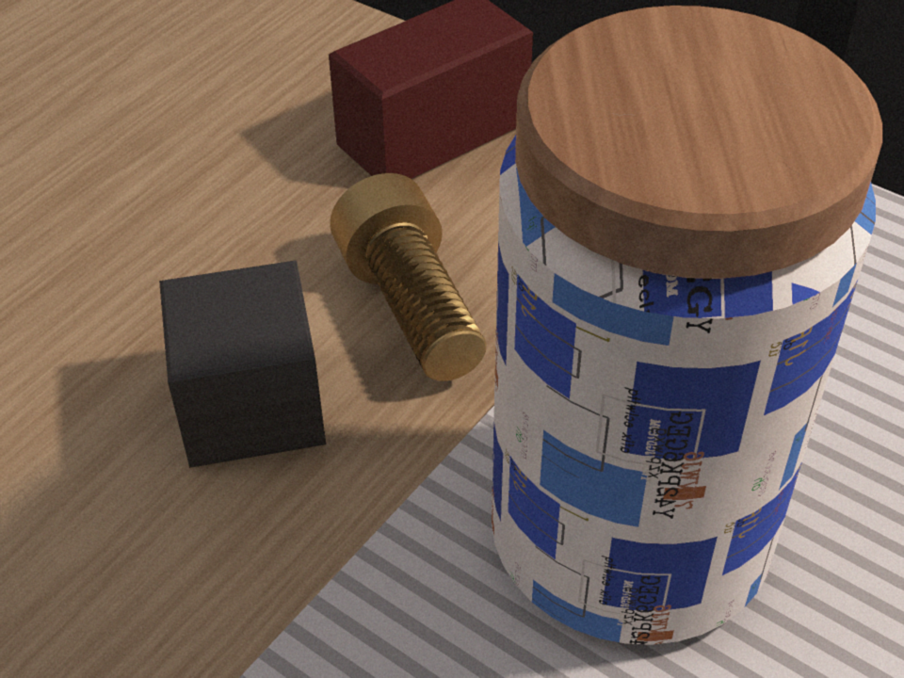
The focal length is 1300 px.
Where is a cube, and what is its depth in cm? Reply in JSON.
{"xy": [241, 363], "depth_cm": 33.2}
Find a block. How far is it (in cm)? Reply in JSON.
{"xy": [429, 87], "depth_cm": 41.6}
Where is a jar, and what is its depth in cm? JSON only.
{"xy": [669, 309], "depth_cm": 22.9}
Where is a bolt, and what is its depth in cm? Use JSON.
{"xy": [408, 270], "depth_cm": 37.5}
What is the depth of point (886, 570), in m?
0.330
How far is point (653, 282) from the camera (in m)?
0.229
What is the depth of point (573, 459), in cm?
26.8
